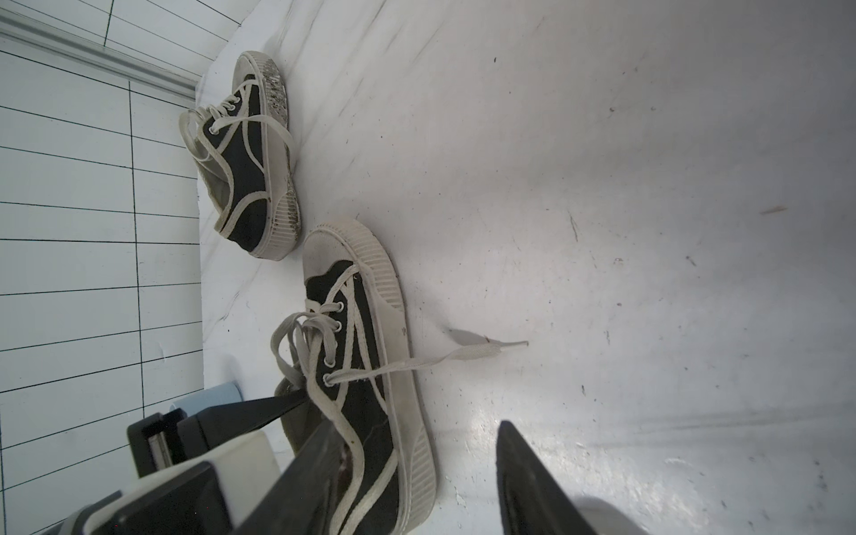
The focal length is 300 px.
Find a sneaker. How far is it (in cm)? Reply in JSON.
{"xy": [239, 141], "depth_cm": 32.5}
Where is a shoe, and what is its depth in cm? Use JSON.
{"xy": [355, 366], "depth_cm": 22.1}
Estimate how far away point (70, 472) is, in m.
0.50
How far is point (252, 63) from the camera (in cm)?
35.8
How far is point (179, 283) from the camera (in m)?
0.63
